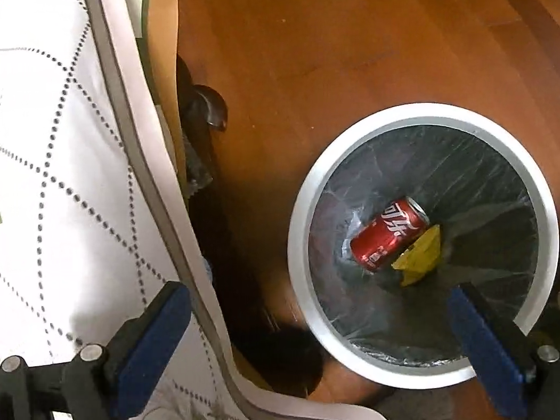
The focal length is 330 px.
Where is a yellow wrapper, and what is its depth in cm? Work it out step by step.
Pixel: (421, 258)
Endpoints: (401, 277), (441, 238)
Span in pixels = √((441 - 401)² + (277 - 238)²) = 56 px
Real span ≈ 7.9 cm
Distance = focal length · real span / span in pixels = 330 · 7.9 / 56 = 46.6 cm
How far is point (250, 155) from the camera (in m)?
0.56
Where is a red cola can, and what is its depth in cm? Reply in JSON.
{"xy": [389, 235], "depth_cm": 43.4}
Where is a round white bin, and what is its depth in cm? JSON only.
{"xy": [549, 212], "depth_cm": 24.8}
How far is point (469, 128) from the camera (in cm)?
27.8
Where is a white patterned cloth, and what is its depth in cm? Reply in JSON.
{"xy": [64, 159], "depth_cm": 11.6}
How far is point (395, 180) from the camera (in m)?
0.42
